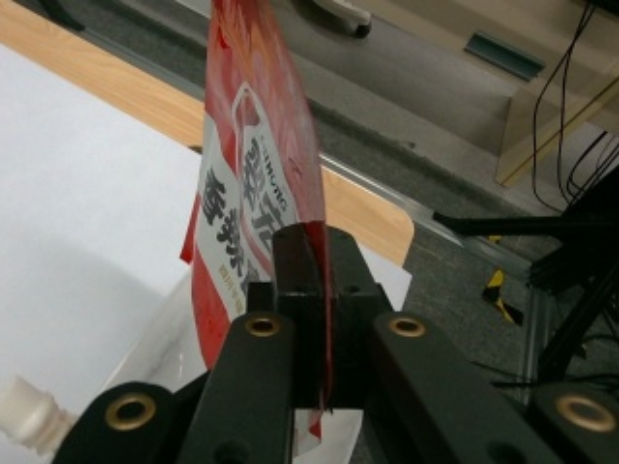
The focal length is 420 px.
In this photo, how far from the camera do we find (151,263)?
0.35m

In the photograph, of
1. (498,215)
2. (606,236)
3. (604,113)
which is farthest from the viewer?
(498,215)

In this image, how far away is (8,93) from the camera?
1.324 feet

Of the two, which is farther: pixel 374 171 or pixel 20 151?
pixel 374 171

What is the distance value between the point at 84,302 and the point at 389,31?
1.90 meters

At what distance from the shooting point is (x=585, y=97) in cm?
123.9

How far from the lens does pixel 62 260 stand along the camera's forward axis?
1.087ft

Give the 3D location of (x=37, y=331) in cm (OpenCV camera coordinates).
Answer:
(-20.4, 7.5, 29.7)

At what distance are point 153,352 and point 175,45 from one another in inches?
56.23

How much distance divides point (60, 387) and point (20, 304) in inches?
2.92

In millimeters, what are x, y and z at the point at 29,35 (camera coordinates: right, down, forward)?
(-341, -240, 480)

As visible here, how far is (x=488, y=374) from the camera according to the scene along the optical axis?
1141 mm

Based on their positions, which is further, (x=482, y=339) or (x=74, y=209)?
(x=482, y=339)

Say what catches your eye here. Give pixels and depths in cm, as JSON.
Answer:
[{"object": "bag", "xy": [258, 194], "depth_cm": 12.7}, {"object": "white screw cap", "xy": [28, 414], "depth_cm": 14.0}]

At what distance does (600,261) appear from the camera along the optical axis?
115.7 centimetres

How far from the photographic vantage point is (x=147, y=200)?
385 millimetres

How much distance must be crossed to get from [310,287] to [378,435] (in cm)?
2.9

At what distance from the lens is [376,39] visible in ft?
5.99
